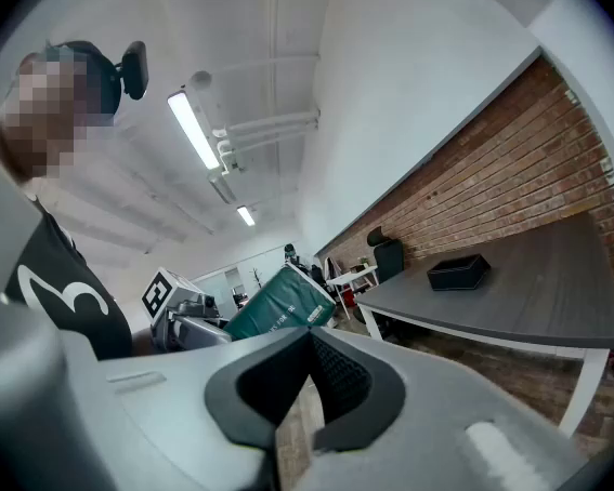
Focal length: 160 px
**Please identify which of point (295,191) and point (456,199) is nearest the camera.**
That's point (456,199).

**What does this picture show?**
It shows a fisheye view from a gripper in an indoor workspace, with a person on the left and a table holding a black box on the right.

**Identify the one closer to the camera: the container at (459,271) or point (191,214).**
The container at (459,271) sits closer.

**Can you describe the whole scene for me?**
A wide, tilted view looks past a gripper with dark jaws into a room with a white ceiling, strip lights and a partly brick wall. On the right is a dark-topped table with white legs and a black open box on it, with a dark chair behind it. On the left is a person in a dark top with a white design and a head-mounted device, near another piece of equipment with a black-and-white square marker and a large green object.

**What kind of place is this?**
It is an indoor room that looks like an office or workshop, with a brick wall section and a white ceiling.

